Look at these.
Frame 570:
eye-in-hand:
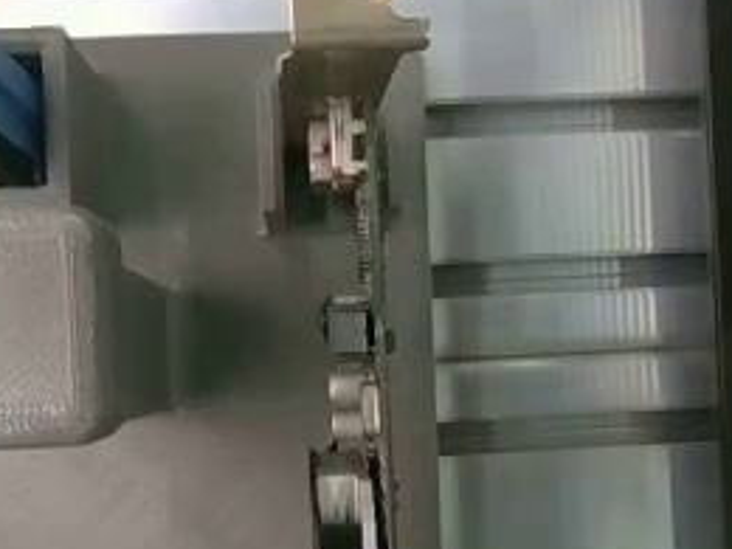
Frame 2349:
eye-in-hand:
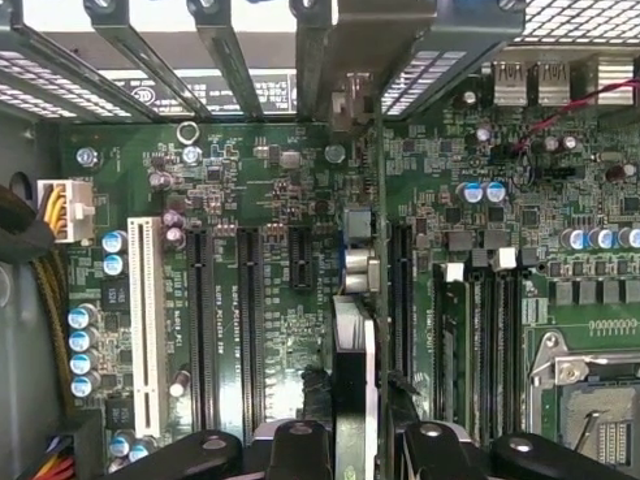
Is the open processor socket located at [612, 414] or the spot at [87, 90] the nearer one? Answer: The spot at [87, 90]
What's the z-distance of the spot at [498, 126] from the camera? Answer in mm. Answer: 209 millimeters
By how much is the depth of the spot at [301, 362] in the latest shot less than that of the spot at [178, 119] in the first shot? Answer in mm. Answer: 60 millimeters
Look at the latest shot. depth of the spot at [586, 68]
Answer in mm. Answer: 191 millimeters
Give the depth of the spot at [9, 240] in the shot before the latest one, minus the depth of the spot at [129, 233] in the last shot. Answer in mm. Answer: -70 millimeters
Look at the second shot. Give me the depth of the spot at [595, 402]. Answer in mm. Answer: 220 millimeters
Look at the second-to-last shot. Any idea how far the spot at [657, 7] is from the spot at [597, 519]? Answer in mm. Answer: 130 millimeters
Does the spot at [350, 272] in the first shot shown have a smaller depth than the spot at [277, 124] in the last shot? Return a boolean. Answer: False
